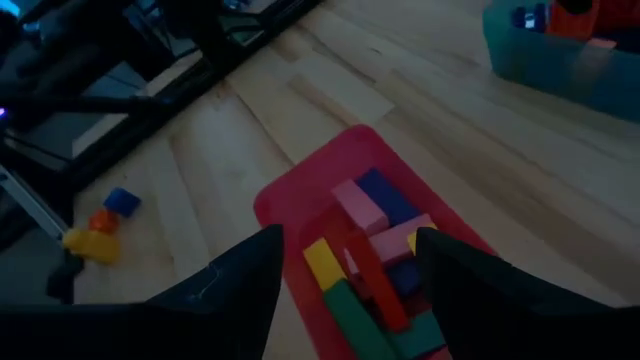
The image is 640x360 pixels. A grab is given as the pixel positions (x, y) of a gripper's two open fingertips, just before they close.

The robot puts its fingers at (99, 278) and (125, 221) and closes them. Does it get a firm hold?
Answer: No

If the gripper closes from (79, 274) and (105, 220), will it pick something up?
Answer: Yes

